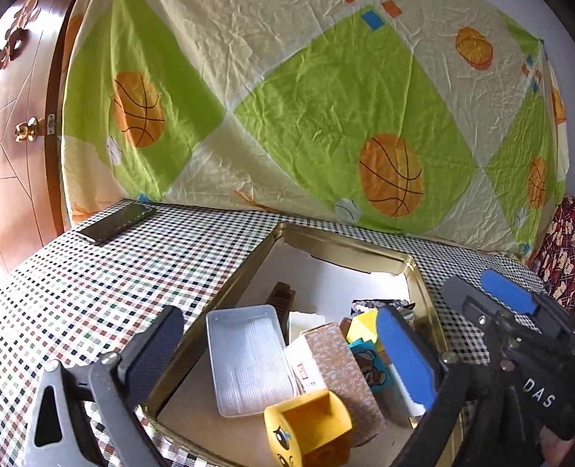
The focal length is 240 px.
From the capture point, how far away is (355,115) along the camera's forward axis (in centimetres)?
36.5

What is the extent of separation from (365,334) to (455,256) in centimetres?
42.0

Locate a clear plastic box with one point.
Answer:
(246, 359)

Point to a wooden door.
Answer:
[10,130]

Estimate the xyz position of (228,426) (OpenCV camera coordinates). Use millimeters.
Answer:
(-37, 125, 113)

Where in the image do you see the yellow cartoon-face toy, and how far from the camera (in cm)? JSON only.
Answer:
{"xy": [309, 436], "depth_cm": 7.7}

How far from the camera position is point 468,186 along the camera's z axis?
0.413m

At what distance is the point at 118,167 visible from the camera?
1.297ft

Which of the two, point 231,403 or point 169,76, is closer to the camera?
point 231,403

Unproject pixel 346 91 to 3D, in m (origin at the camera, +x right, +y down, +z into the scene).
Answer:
(0.102, -0.243, 0.346)

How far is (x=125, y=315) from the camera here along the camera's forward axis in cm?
18.5

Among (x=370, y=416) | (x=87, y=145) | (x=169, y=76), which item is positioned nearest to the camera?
(x=370, y=416)

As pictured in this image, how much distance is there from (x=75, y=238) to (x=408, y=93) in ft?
2.092

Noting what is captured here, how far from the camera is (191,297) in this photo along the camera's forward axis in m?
0.234

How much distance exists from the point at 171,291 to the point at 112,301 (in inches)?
2.78

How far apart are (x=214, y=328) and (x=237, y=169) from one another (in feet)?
1.113

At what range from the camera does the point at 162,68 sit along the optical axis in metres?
0.319

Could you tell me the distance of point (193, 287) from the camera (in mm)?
248

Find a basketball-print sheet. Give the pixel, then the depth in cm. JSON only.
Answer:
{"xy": [325, 110], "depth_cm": 36.4}

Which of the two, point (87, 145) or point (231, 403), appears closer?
point (231, 403)

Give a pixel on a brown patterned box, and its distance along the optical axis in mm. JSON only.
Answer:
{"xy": [336, 362], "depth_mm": 114}

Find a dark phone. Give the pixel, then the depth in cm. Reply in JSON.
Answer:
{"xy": [116, 222], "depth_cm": 33.5}

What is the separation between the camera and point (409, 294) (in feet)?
0.848
